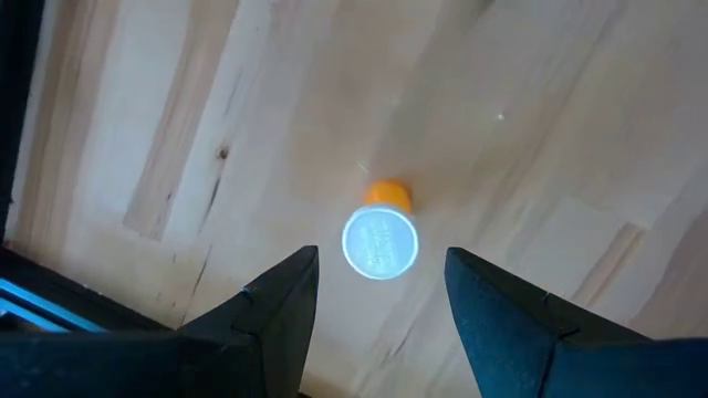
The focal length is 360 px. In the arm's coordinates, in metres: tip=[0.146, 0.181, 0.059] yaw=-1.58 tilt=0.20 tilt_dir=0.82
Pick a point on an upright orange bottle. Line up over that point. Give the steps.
Upright orange bottle: at (381, 234)
Spot straight below the gripper: (392, 247)
Gap right in the image ≈ -0.004 m
Gap up in the image ≈ 0.004 m
Image right, in the arm's axes = (cos(yaw), sin(yaw)) = (cos(-1.58), sin(-1.58)) = (-0.009, -1.000)
Image up, in the arm's axes = (-sin(yaw), cos(yaw)) = (1.000, -0.009)
Move = gap right * image right + gap up * image up = -0.004 * (-0.009, -1.000) + 0.004 * (1.000, -0.009) = (0.004, 0.004) m
Goal = tip + move = (0.146, 0.181) + (0.004, 0.004) = (0.150, 0.185) m
Distance to move = sqrt(0.004^2 + 0.004^2) = 0.006 m
Lined up to begin with (within 0.02 m)? 0.006 < 0.02, so yes
